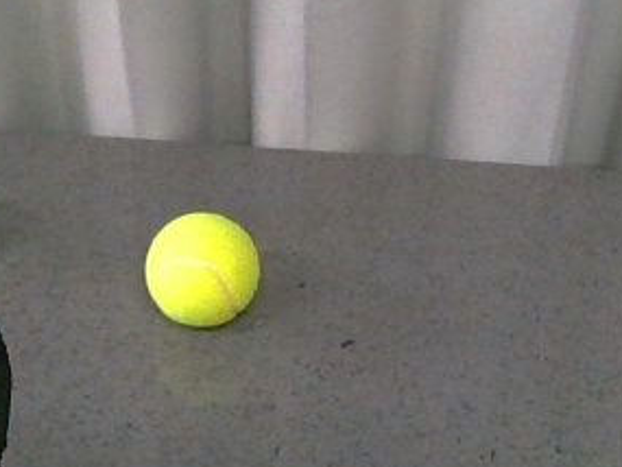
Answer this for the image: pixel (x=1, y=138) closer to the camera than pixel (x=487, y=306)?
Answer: No.
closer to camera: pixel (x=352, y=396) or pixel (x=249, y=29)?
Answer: pixel (x=352, y=396)
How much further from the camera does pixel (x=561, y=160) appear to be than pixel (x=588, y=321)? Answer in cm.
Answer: 18.6
